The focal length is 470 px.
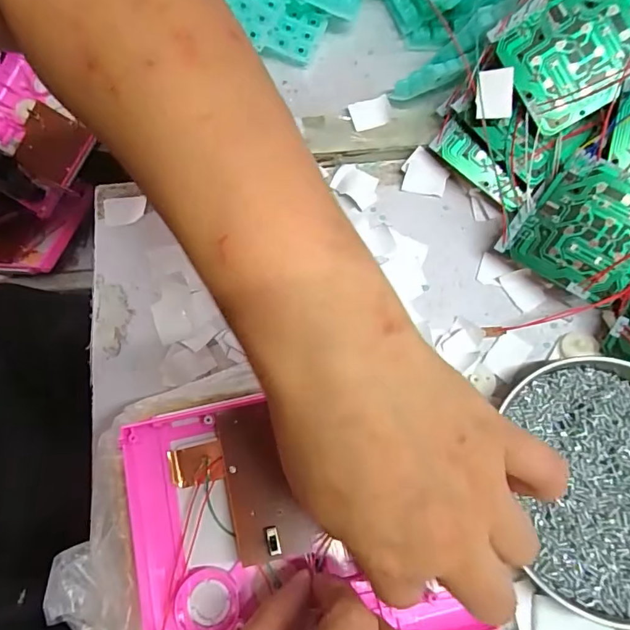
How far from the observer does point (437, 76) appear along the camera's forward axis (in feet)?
1.028

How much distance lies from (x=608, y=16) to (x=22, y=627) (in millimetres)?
493

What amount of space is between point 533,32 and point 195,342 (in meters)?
0.278

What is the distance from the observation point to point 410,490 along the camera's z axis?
0.164 m

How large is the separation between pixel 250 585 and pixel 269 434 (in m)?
0.074

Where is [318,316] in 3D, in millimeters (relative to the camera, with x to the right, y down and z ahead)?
(1, 1, 151)

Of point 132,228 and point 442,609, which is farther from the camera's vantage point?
point 132,228

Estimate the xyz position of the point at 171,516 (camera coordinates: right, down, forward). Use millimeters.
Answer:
(-74, 103, 239)

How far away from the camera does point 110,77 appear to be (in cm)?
15.9

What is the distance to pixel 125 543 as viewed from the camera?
232 mm

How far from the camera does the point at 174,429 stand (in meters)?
0.255

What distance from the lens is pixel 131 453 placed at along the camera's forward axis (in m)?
0.246

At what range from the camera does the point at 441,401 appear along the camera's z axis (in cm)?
17.3

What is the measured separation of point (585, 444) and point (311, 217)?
0.758ft

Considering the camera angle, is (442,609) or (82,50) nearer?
(82,50)

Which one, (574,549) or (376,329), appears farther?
(574,549)

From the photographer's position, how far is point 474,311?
0.315m

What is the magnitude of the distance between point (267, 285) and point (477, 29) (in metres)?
0.260

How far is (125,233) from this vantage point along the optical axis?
319mm

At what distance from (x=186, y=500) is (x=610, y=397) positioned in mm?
253

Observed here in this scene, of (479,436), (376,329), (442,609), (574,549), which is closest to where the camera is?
(376,329)

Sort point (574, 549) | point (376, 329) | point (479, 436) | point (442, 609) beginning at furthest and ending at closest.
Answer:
point (574, 549), point (442, 609), point (479, 436), point (376, 329)

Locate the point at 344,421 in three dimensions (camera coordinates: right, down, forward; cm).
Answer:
(1.0, 3.5, 15.7)
